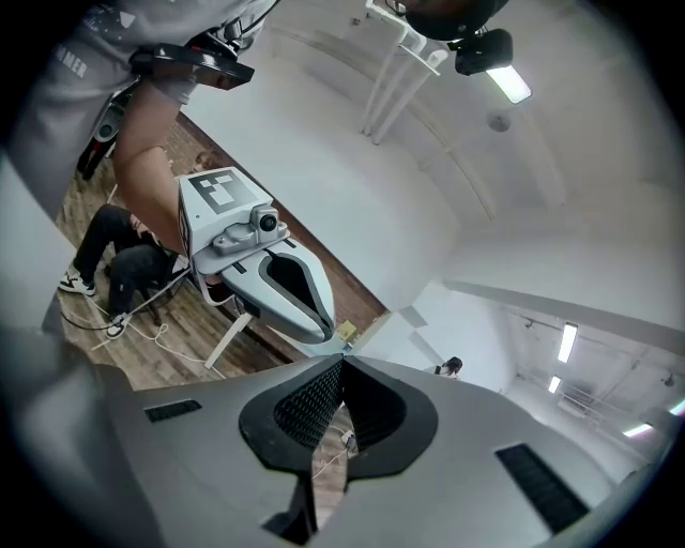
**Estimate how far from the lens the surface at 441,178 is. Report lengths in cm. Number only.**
171.3

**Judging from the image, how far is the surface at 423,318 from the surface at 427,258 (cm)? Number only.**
76.1

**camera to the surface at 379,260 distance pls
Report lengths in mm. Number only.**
1818

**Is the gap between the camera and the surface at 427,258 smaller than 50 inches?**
no

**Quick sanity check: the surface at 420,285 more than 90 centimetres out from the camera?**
yes

